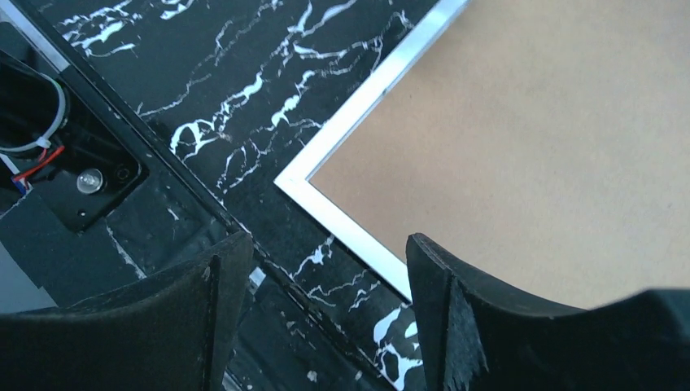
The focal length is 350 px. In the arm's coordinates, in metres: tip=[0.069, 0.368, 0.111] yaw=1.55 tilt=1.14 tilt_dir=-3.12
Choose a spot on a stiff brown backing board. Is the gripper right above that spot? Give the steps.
Stiff brown backing board: at (516, 156)
Going straight down, the gripper lands at: (346, 261)
Offset right in the image ≈ 0.120 m
Offset up in the image ≈ 0.069 m
Image right, in the arm's axes = (cos(yaw), sin(yaw)) = (cos(1.55), sin(1.55)) = (0.021, 1.000)
Image up, in the arm's axes = (-sin(yaw), cos(yaw)) = (-1.000, 0.021)
Move = offset right * image right + offset up * image up = 0.120 * (0.021, 1.000) + 0.069 * (-1.000, 0.021) = (-0.066, 0.121) m
Target = tip + move = (0.069, 0.368) + (-0.066, 0.121) = (0.003, 0.489) m
Length of the move = sqrt((-0.066)^2 + 0.121^2) = 0.138 m
Lined up (within 0.02 m)? 0.138 >= 0.02, so no
